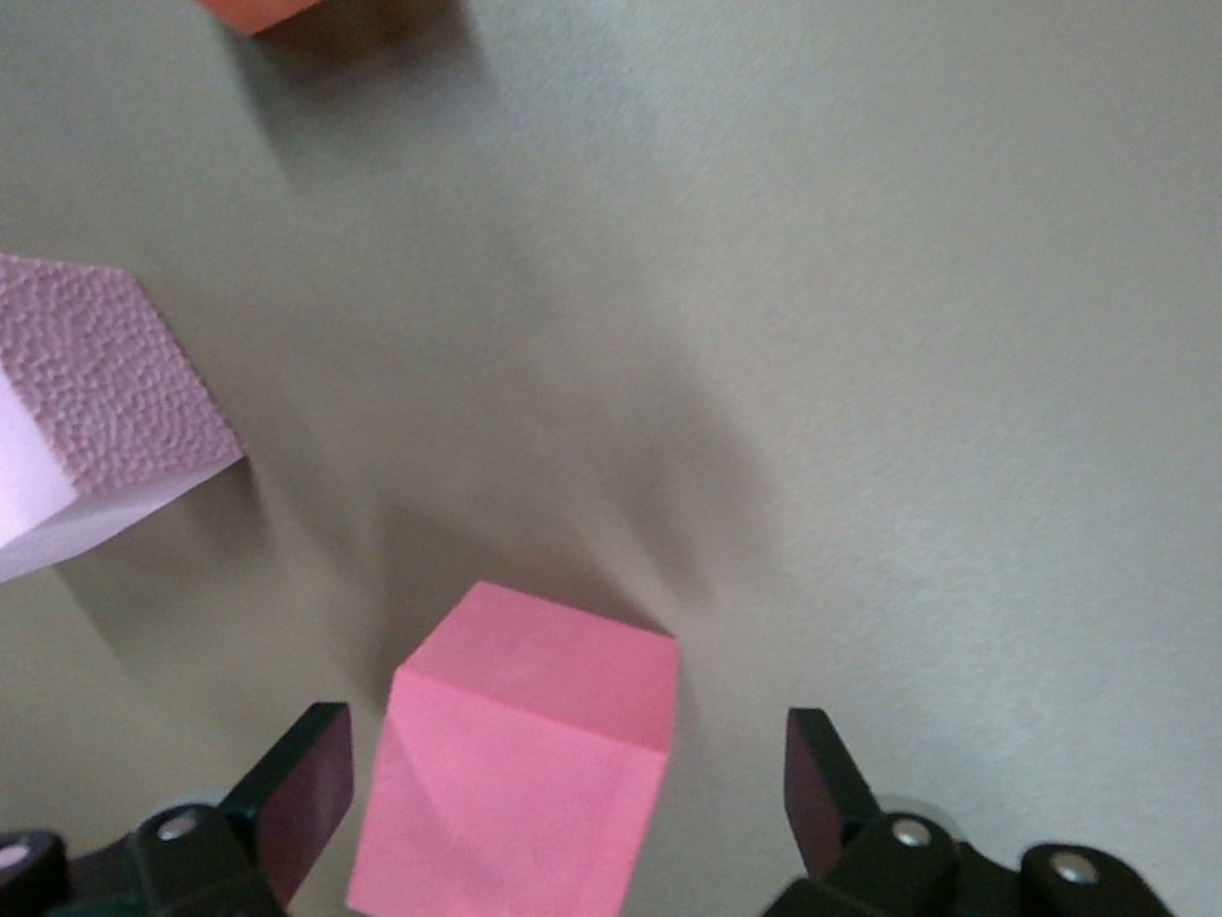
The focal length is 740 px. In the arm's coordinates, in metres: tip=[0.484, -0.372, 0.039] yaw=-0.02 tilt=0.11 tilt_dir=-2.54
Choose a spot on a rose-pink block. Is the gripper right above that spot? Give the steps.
Rose-pink block: at (520, 755)
Going straight down, the gripper lands at: (570, 746)
Error right in the picture ≈ -0.007 m
Error up in the picture ≈ 0.009 m
Picture right, in the arm's axes = (cos(yaw), sin(yaw)) = (cos(-0.02), sin(-0.02)) = (1.000, -0.020)
Picture up, in the arm's axes = (-sin(yaw), cos(yaw)) = (0.020, 1.000)
Move = error right * picture right + error up * picture up = -0.007 * (1.000, -0.020) + 0.009 * (0.020, 1.000) = (-0.007, 0.009) m
Goal = tip + move = (0.484, -0.372) + (-0.007, 0.009) = (0.477, -0.363) m
Length of the move = sqrt((-0.007)^2 + 0.009^2) = 0.011 m
Lined up (within 0.02 m)? 0.011 < 0.02, so yes
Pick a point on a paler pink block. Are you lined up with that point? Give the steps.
Paler pink block: at (86, 411)
Going straight down, the gripper lands at: (570, 746)
Error right in the picture ≈ -0.107 m
Error up in the picture ≈ 0.076 m
Picture right, in the arm's axes = (cos(yaw), sin(yaw)) = (cos(-0.02), sin(-0.02)) = (1.000, -0.020)
Picture up, in the arm's axes = (-sin(yaw), cos(yaw)) = (0.020, 1.000)
Move = error right * picture right + error up * picture up = -0.107 * (1.000, -0.020) + 0.076 * (0.020, 1.000) = (-0.105, 0.078) m
Goal = tip + move = (0.484, -0.372) + (-0.105, 0.078) = (0.379, -0.294) m
Length of the move = sqrt((-0.105)^2 + 0.078^2) = 0.131 m
Lined up (within 0.02 m)? 0.131 >= 0.02, so no
